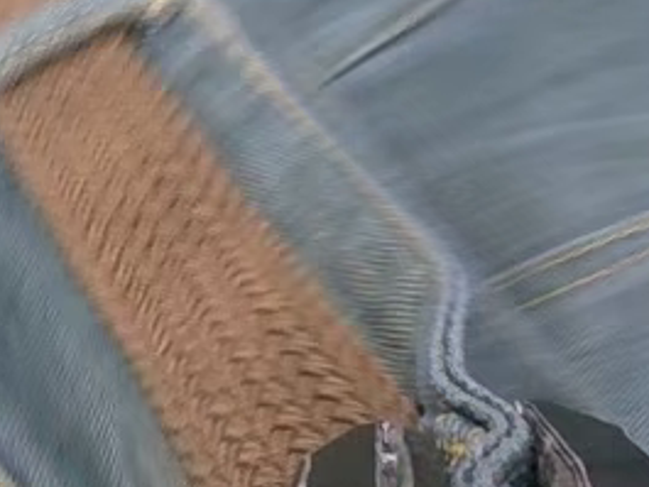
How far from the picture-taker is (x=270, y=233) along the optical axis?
4.74 inches

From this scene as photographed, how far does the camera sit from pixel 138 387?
0.392ft

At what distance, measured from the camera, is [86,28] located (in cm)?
15.9

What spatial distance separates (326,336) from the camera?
0.343ft

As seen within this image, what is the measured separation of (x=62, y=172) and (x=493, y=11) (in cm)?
8.3

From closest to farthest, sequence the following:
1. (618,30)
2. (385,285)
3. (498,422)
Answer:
1. (498,422)
2. (385,285)
3. (618,30)

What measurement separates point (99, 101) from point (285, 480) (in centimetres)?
7.2

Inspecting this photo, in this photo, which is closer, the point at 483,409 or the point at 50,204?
the point at 483,409

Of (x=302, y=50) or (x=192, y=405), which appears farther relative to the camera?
(x=302, y=50)

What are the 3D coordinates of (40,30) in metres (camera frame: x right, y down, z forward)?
(-0.045, -0.034, 0.163)

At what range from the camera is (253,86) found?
0.15 meters

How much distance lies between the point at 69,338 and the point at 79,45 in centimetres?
5.1

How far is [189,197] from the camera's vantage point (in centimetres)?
12.7

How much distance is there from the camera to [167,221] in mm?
126

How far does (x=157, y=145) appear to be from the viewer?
0.14 metres

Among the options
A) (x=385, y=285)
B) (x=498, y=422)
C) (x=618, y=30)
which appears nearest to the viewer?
(x=498, y=422)

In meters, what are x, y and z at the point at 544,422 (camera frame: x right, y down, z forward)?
(0.019, 0.015, 0.080)

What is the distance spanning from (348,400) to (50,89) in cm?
8.0

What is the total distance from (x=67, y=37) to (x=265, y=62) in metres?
0.03

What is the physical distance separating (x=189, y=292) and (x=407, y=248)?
2.7cm

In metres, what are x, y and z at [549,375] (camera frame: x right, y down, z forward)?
(0.031, 0.018, 0.132)

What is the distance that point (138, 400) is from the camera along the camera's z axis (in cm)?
12.0
